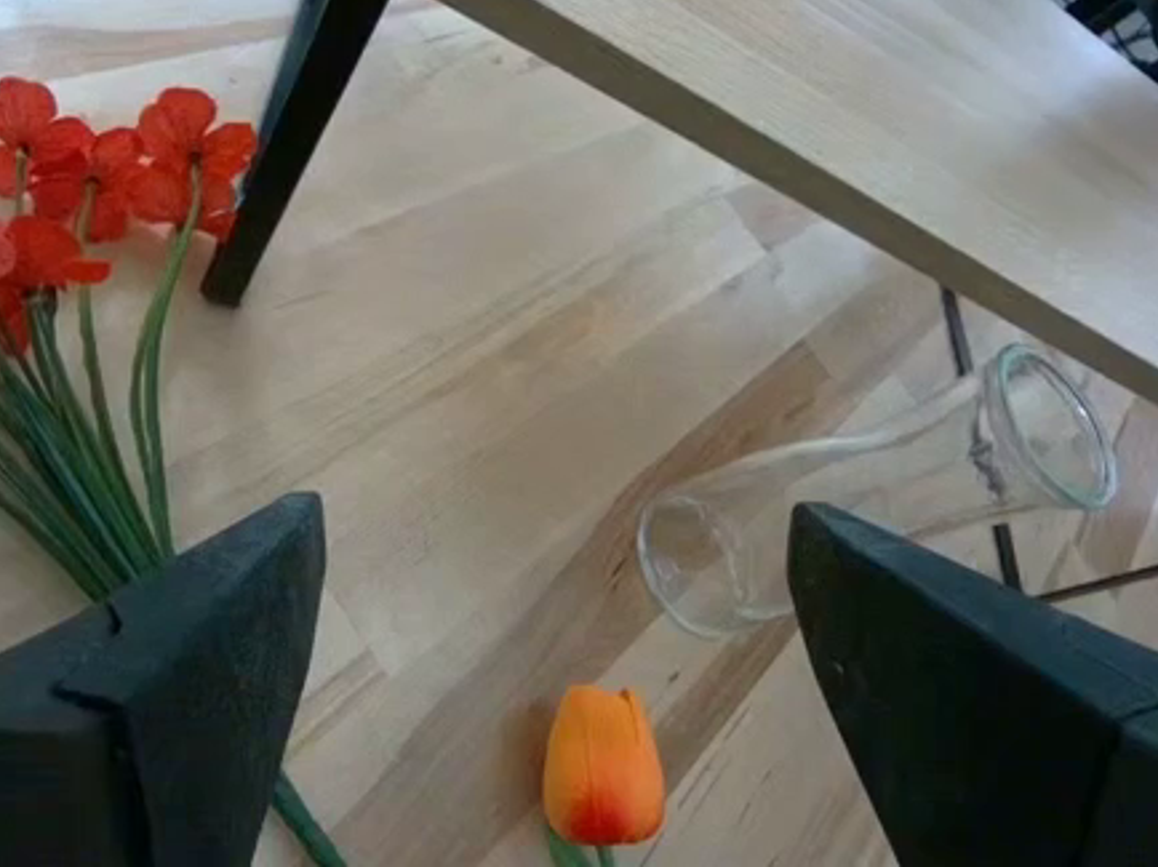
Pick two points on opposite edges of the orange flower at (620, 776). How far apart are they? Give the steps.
Physical size ≈ 3.5 cm
Opposite edges: (542, 776), (663, 776)
Size in the image = 663 - 542 = 121 px
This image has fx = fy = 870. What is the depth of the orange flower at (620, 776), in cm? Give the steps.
Distance = focal length × physical size / size in the image = 870 × 3.5 / 121 = 25.2 cm
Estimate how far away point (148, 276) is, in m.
0.28
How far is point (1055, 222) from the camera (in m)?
0.27
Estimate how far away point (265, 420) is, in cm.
27.5
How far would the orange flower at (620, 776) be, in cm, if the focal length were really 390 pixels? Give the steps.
Distance = focal length × physical size / size in the image = 390 × 3.5 / 121 = 11.3 cm
